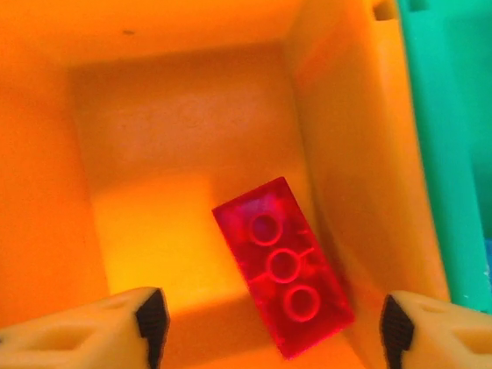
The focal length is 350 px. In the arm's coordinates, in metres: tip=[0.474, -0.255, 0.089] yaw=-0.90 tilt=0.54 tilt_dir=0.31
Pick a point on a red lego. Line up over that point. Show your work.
Red lego: pixel (300, 300)
Spot straight below the gripper: (252, 274)
Gap right in the image ≈ 0.020 m
Gap up in the image ≈ -0.011 m
Image right, in the arm's axes = (cos(yaw), sin(yaw)) = (cos(-0.90), sin(-0.90)) = (0.622, -0.783)
Image up, in the arm's axes = (-sin(yaw), cos(yaw)) = (0.783, 0.622)
Move = gap right * image right + gap up * image up = 0.020 * (0.622, -0.783) + (-0.011) * (0.783, 0.622) = (0.004, -0.023) m
Target = tip + move = (0.474, -0.255) + (0.004, -0.023) = (0.478, -0.278) m
Distance to move = sqrt(0.004^2 + (-0.023)^2) = 0.023 m
Lined up before moving (within 0.02 m)? 0.023 >= 0.02, so no
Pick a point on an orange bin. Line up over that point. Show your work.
Orange bin: pixel (160, 90)
Spot straight below the gripper: (252, 274)
Gap right in the image ≈ -0.039 m
Gap up in the image ≈ 0.078 m
Image right, in the arm's axes = (cos(yaw), sin(yaw)) = (cos(-0.90), sin(-0.90)) = (0.622, -0.783)
Image up, in the arm's axes = (-sin(yaw), cos(yaw)) = (0.783, 0.622)
Move = gap right * image right + gap up * image up = -0.039 * (0.622, -0.783) + 0.078 * (0.783, 0.622) = (0.037, 0.079) m
Target = tip + move = (0.474, -0.255) + (0.037, 0.079) = (0.511, -0.176) m
Distance to move = sqrt(0.037^2 + 0.079^2) = 0.087 m
Lined up before moving (within 0.02 m)? 0.087 >= 0.02, so no
